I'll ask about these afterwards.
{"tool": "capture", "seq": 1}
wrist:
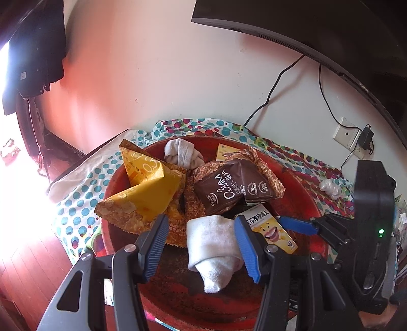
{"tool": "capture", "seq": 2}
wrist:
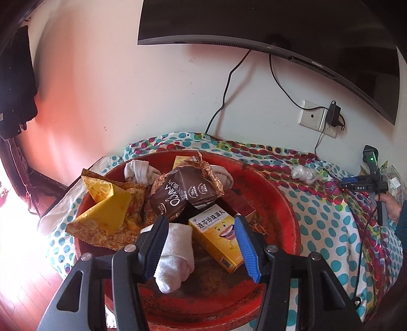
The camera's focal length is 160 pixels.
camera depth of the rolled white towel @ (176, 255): 13.0 cm
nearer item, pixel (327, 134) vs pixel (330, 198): pixel (330, 198)
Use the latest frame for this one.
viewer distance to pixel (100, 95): 48.0 cm
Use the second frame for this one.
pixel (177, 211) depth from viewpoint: 18.9 cm
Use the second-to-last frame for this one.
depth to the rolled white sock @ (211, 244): 12.8 cm
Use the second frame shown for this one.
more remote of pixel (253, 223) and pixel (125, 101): pixel (125, 101)
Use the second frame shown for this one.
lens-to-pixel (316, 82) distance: 32.4 cm
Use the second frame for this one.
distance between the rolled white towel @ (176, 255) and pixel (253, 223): 14.9 cm
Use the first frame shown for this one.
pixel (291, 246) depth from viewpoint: 15.9 cm
